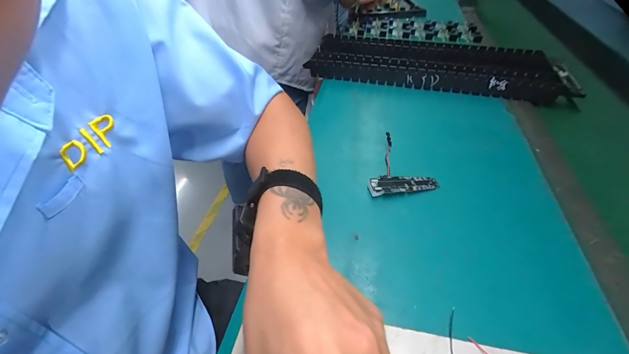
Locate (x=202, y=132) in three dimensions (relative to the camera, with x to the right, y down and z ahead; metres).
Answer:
(-0.119, -0.047, 0.313)

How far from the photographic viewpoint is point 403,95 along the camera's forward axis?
1.625ft

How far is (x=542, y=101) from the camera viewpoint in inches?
18.28

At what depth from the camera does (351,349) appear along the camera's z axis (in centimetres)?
15.2

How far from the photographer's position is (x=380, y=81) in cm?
51.2

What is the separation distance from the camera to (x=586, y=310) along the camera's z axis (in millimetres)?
258

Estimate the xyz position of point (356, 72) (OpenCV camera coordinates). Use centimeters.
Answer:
(7.2, -17.8, 50.6)

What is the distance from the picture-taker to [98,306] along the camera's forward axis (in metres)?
0.26

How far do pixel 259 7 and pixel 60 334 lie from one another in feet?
1.83

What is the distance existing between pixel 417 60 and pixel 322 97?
173 mm

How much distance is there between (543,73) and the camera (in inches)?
18.41

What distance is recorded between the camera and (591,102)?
17.96 inches

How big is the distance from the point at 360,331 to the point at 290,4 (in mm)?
583

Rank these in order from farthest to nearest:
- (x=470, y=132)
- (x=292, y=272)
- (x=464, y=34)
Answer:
1. (x=464, y=34)
2. (x=470, y=132)
3. (x=292, y=272)

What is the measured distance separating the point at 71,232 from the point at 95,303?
79mm

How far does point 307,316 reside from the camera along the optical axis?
0.16 m

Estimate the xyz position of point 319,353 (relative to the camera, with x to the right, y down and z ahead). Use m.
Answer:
(0.002, 0.088, 0.148)

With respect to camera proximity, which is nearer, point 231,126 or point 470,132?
point 231,126

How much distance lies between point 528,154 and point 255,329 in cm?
37.8

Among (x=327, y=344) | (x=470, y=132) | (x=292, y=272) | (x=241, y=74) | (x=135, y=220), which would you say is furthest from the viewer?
(x=470, y=132)

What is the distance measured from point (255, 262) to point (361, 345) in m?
0.09

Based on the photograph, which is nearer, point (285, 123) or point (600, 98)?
point (285, 123)

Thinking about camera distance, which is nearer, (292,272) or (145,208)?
(292,272)
